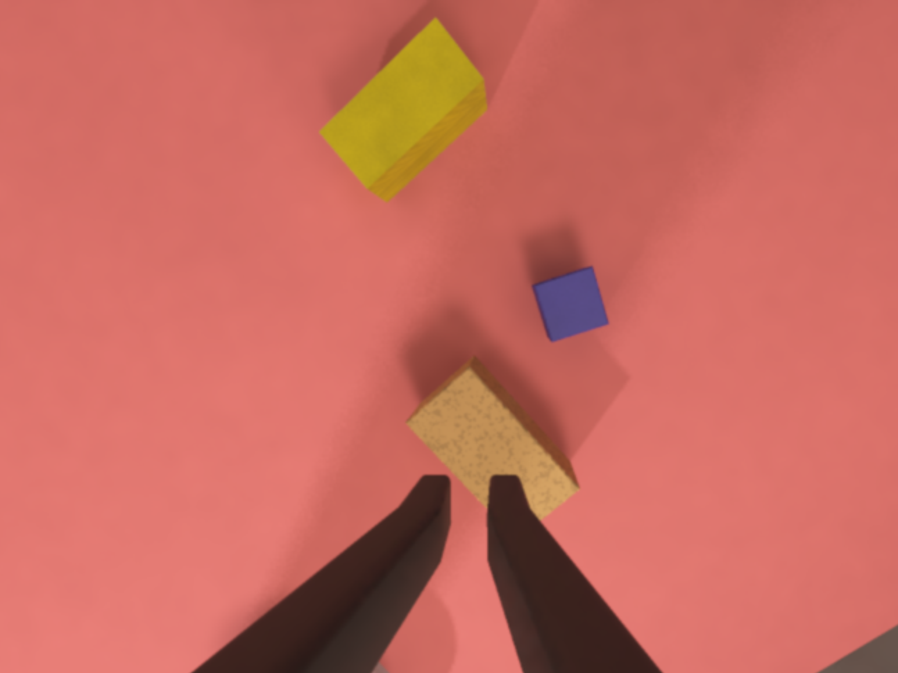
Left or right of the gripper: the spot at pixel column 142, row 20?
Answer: left
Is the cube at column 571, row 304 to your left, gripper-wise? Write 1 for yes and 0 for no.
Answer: 0
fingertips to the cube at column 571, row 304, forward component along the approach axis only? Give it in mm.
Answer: 91
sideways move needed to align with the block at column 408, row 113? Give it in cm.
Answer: left: 3.1
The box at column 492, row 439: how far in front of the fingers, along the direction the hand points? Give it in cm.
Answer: 8.6
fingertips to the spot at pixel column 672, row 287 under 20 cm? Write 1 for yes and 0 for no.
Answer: 1
